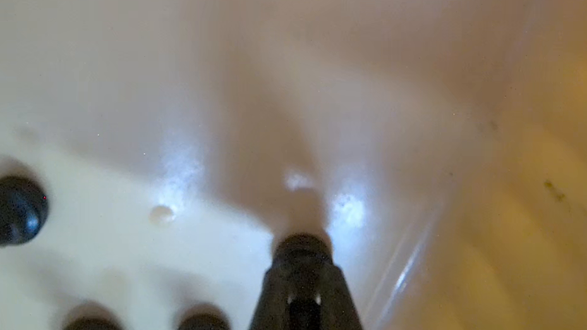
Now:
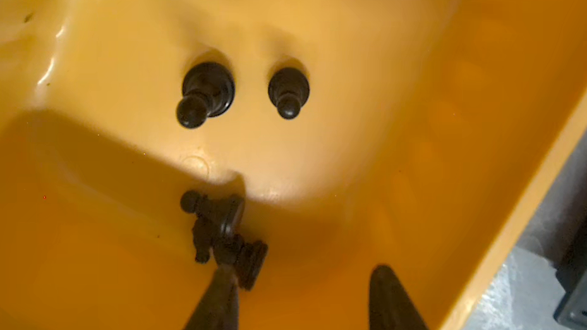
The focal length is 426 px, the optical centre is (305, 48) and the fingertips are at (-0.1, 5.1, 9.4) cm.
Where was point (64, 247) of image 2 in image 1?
out of view
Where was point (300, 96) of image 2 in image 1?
out of view
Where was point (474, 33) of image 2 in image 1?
[463, 271]
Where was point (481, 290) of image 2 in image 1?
out of view
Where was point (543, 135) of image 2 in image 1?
out of view
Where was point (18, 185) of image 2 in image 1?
out of view
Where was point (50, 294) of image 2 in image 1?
out of view
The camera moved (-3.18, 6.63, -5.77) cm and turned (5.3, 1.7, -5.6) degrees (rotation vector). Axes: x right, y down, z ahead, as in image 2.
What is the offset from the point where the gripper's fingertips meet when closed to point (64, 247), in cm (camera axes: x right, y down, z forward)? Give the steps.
In image 1: out of view, so can't triangulate
Depth by eye ≈ 15.1 cm
Right of the camera ≈ -8.6 cm
Down from the camera ≈ 6.6 cm
Offset = (right, down, depth) - fingertips = (-8.6, 6.6, 15.1) - (-0.1, 5.1, 9.4) = (-8.5, 1.5, 5.7) cm
Between the fingers? no
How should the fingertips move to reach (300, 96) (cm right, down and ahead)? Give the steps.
In image 1: out of view, so can't triangulate
Depth by eye ≈ 15.8 cm
Right of the camera = (x - centre x) × depth / focal length = (300 - 305) × 15.8 / 426 = -0.2 cm
Down from the camera = (y - centre y) × depth / focal length = (96 - 48) × 15.8 / 426 = 1.8 cm
Offset = (right, down, depth) - fingertips = (-0.2, 1.8, 15.8) - (-0.1, 5.1, 9.4) = (-0.1, -3.3, 6.4) cm
Between the fingers? no
